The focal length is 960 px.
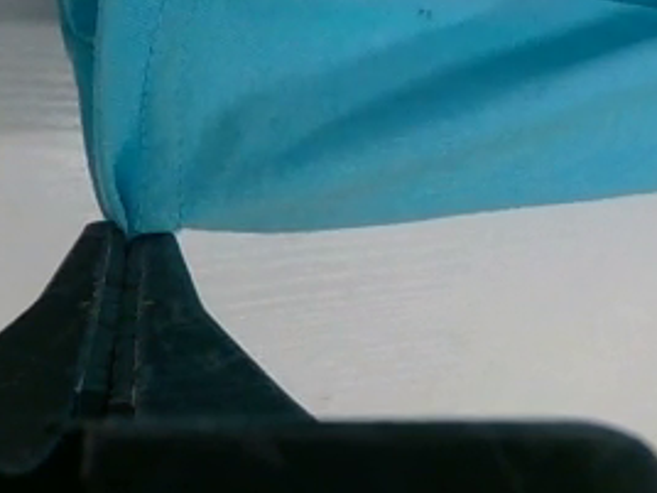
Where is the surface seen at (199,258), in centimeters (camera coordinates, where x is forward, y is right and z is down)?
(23.3, -3.1, 0.3)

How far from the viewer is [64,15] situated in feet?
0.611

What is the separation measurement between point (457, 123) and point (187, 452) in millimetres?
195

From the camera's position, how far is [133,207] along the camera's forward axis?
0.159 meters

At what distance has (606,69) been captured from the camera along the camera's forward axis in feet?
0.784

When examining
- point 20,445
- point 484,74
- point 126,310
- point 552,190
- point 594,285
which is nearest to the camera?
point 20,445

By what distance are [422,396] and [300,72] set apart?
12.0cm

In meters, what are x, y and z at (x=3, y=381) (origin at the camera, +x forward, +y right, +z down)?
(0.085, -0.029, 0.012)

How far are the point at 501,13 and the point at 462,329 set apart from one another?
0.096 meters

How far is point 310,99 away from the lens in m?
0.203

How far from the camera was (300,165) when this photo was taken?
20.7cm

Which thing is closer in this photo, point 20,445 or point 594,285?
point 20,445

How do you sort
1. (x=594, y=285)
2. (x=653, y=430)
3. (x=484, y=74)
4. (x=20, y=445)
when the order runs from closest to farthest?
(x=20, y=445) → (x=484, y=74) → (x=594, y=285) → (x=653, y=430)

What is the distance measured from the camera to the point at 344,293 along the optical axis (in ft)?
0.841

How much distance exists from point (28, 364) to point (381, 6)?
0.452 ft

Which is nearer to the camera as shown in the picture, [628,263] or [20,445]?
[20,445]

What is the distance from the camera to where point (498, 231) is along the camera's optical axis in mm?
270

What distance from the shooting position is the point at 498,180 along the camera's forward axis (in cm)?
24.9

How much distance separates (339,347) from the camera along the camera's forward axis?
0.864ft

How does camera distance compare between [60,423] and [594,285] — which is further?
[594,285]

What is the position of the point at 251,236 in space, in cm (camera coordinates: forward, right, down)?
(23.6, -1.9, -0.3)

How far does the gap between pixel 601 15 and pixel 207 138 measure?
10.6cm

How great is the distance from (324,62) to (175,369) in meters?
0.124
